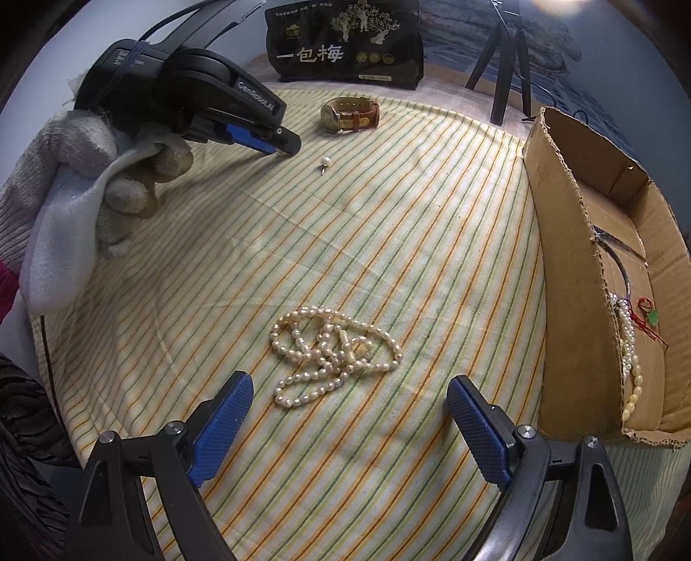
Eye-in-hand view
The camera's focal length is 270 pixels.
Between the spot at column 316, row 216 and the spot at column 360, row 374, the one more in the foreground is the spot at column 360, row 374.
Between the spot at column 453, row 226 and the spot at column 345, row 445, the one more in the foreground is the spot at column 345, row 445.
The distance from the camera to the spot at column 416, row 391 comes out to 0.118 m.
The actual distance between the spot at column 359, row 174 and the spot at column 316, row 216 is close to 0.052 m.
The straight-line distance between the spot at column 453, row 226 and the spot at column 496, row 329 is 0.071 m.
